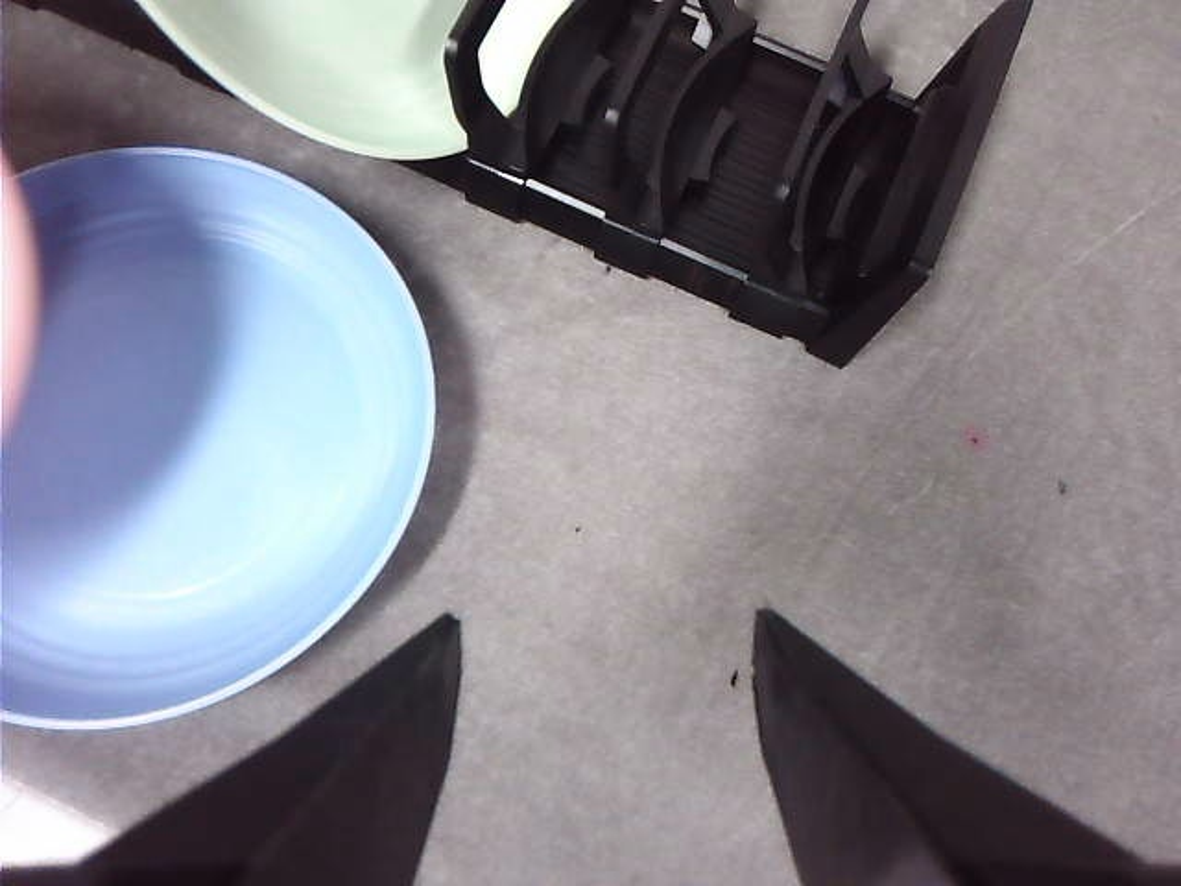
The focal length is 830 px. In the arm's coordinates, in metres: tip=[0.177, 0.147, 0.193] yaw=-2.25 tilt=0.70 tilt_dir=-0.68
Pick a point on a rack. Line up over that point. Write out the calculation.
Rack: at (739, 185)
Going straight down, the gripper lands at: (601, 690)
Gap right in the picture ≈ 0.053 m
Gap up in the picture ≈ 0.195 m
Picture right, in the arm's axes = (cos(yaw), sin(yaw)) = (cos(-2.25), sin(-2.25)) = (-0.628, -0.778)
Picture up, in the arm's axes = (-sin(yaw), cos(yaw)) = (0.778, -0.628)
Move = gap right * picture right + gap up * picture up = 0.053 * (-0.628, -0.778) + 0.195 * (0.778, -0.628) = (0.118, -0.164) m
Target = tip + move = (0.177, 0.147) + (0.118, -0.164) = (0.295, -0.017) m
Distance to move = sqrt(0.118^2 + (-0.164)^2) = 0.202 m
Lined up to begin with (within 0.02 m)? 0.202 >= 0.02, so no
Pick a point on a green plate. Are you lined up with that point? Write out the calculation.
Green plate: at (316, 63)
Going straight down, the gripper lands at: (601, 690)
Gap right in the picture ≈ -0.101 m
Gap up in the picture ≈ 0.205 m
Picture right, in the arm's axes = (cos(yaw), sin(yaw)) = (cos(-2.25), sin(-2.25)) = (-0.628, -0.778)
Picture up, in the arm's axes = (-sin(yaw), cos(yaw)) = (0.778, -0.628)
Move = gap right * picture right + gap up * picture up = -0.101 * (-0.628, -0.778) + 0.205 * (0.778, -0.628) = (0.223, -0.050) m
Target = tip + move = (0.177, 0.147) + (0.223, -0.050) = (0.400, 0.097) m
Distance to move = sqrt(0.223^2 + (-0.050)^2) = 0.229 m
Lined up (within 0.02 m)? 0.229 >= 0.02, so no
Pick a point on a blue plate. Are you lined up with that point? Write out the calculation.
Blue plate: at (187, 425)
Going straight down, the gripper lands at: (601, 690)
Gap right in the picture ≈ -0.148 m
Gap up in the picture ≈ 0.088 m
Picture right, in the arm's axes = (cos(yaw), sin(yaw)) = (cos(-2.25), sin(-2.25)) = (-0.628, -0.778)
Picture up, in the arm's axes = (-sin(yaw), cos(yaw)) = (0.778, -0.628)
Move = gap right * picture right + gap up * picture up = -0.148 * (-0.628, -0.778) + 0.088 * (0.778, -0.628) = (0.161, 0.060) m
Target = tip + move = (0.177, 0.147) + (0.161, 0.060) = (0.338, 0.207) m
Distance to move = sqrt(0.161^2 + 0.060^2) = 0.172 m
Lined up (within 0.02 m)? 0.172 >= 0.02, so no
